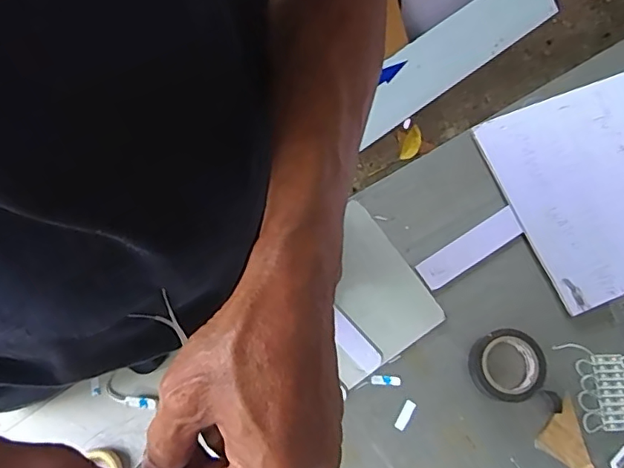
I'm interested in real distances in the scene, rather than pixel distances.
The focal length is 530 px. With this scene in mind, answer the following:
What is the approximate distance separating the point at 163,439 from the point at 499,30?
1.471 m

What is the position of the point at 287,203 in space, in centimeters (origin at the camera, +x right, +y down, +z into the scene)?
(-1.1, -1.4, 24.7)

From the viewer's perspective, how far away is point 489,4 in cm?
142.9

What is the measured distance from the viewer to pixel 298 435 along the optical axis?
22.0 cm

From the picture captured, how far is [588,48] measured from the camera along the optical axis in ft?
4.811

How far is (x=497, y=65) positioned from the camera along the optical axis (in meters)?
1.483

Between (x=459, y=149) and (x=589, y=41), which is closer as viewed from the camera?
(x=459, y=149)

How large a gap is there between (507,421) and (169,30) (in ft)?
1.313

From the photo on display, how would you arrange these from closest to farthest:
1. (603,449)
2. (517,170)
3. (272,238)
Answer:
(272,238)
(603,449)
(517,170)

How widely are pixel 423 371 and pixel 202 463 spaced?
0.248 metres

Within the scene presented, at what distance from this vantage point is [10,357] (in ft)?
1.018

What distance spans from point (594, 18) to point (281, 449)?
1.655 meters

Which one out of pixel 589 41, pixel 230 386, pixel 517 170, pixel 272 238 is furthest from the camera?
pixel 589 41

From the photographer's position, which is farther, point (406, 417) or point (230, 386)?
point (406, 417)

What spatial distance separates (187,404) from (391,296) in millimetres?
287

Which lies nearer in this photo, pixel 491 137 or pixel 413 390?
pixel 413 390

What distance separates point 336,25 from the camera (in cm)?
28.7

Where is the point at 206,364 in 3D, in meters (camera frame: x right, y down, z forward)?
(-0.044, 0.055, 0.224)

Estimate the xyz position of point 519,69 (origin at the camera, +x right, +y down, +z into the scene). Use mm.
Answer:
(569, -450, 1474)

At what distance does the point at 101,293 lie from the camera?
0.938 ft

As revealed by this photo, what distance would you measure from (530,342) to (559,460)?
10.1 centimetres

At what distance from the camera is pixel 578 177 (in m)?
0.504

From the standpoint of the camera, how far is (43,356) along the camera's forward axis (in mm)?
311
